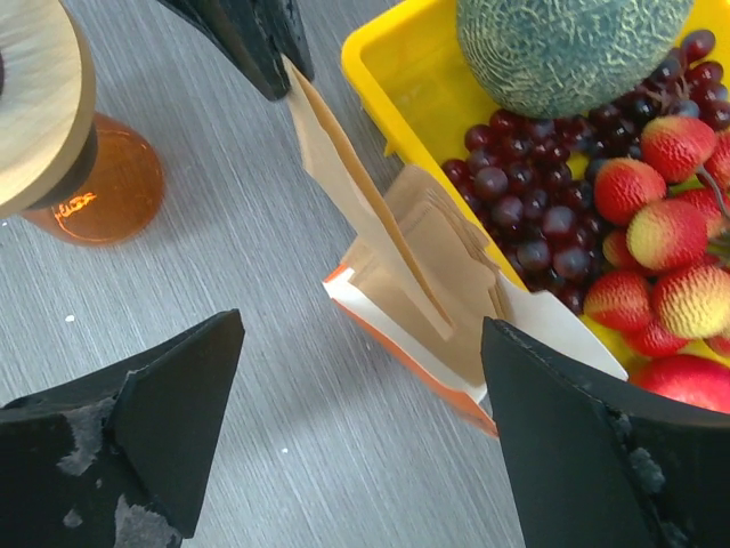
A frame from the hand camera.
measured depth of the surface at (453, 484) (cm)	31.3
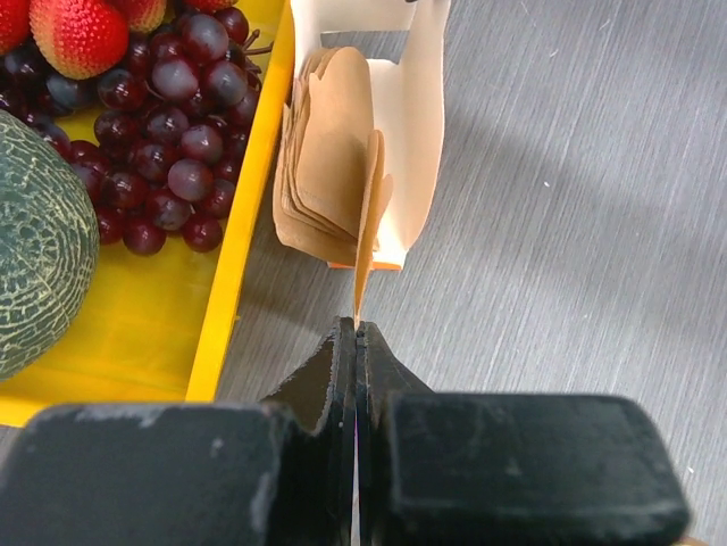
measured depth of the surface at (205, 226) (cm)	23.2
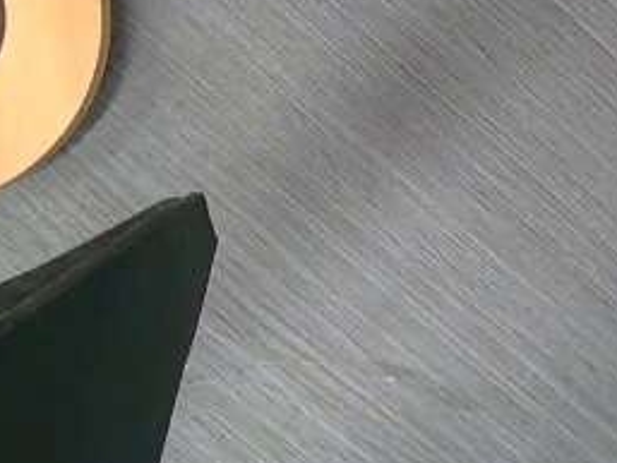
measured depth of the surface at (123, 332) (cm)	12.5
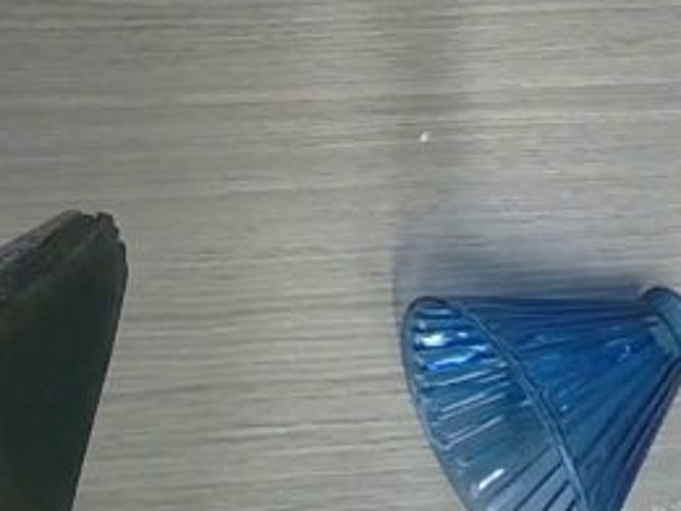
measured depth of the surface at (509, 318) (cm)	30.1
